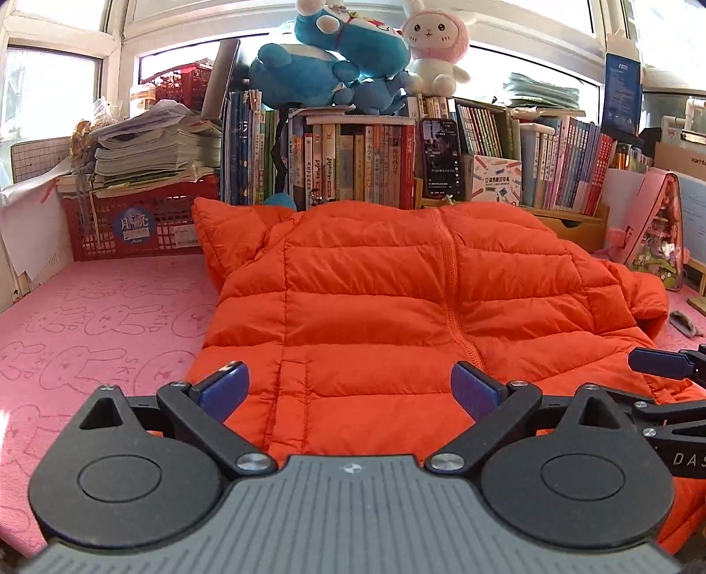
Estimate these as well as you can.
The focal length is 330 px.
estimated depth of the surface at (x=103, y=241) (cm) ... 52.4
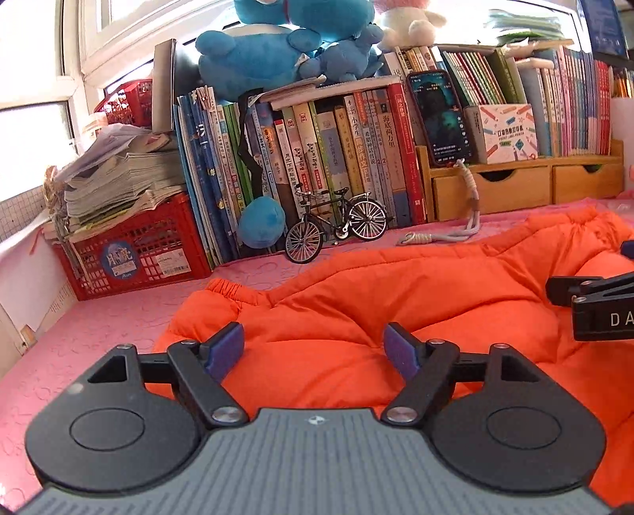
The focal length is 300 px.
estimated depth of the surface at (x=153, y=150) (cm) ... 39.2
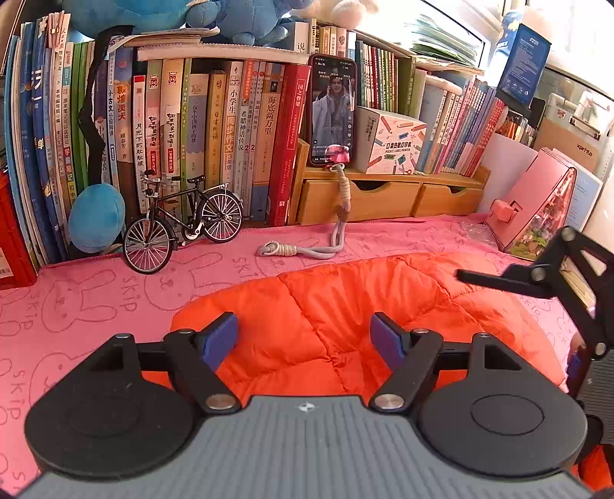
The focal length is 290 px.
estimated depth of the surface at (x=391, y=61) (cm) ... 38.4
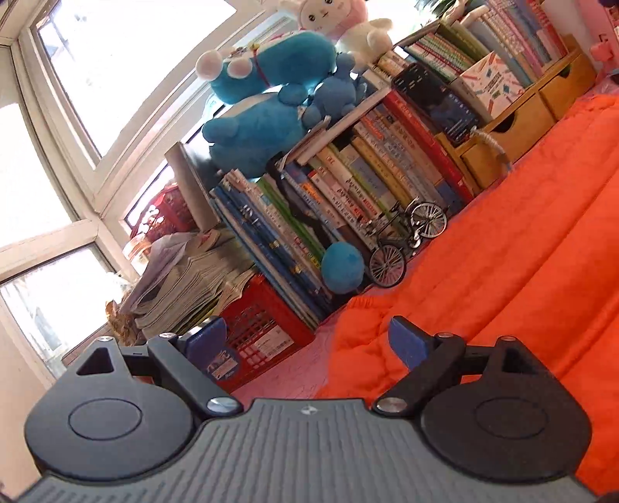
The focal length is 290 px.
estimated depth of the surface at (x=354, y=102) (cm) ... 43.8
